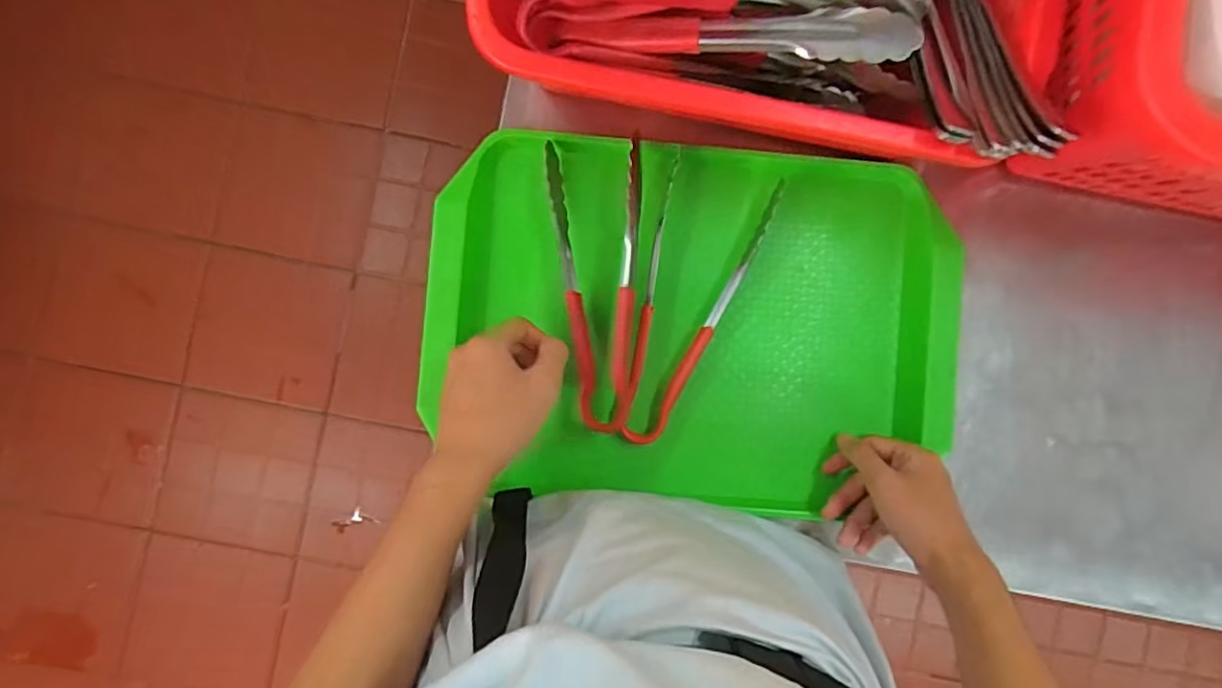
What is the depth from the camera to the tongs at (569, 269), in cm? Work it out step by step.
Edge pixels: (547, 141), (614, 433)
True size parallel to the image plane ≈ 23.8 cm
Size in the image = √((614 − 547)² + (433 − 141)²) = 300 px
Focal length ≈ 620 px
Depth = focal length × true size ÷ size in the image = 620 × 23.8 ÷ 300 = 49.2 cm
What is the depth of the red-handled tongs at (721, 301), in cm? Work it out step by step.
Edge pixels: (785, 180), (621, 438)
True size parallel to the image plane ≈ 25.0 cm
Size in the image = √((785 − 621)² + (438 − 180)²) = 306 px
Depth = focal length × true size ÷ size in the image = 620 × 25.0 ÷ 306 = 50.7 cm
